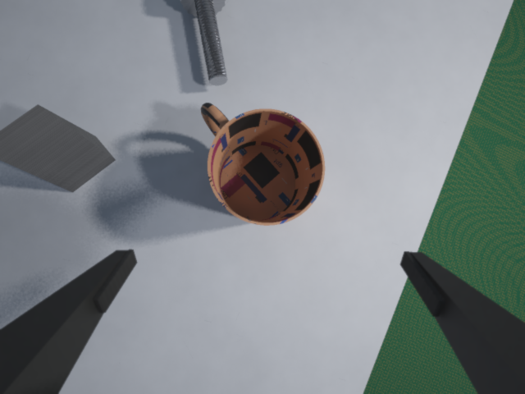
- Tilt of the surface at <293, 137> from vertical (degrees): 0
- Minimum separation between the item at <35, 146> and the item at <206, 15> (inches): 5.0
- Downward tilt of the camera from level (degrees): 84
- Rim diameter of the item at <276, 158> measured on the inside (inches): 3.3
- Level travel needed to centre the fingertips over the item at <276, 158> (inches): 2.1
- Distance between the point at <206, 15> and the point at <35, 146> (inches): 7.9
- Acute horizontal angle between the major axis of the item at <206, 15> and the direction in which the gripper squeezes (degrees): 79
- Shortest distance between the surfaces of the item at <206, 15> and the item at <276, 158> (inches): 1.7
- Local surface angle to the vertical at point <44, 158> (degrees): 22
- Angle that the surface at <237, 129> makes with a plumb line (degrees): 0
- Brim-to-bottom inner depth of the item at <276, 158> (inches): 3.7
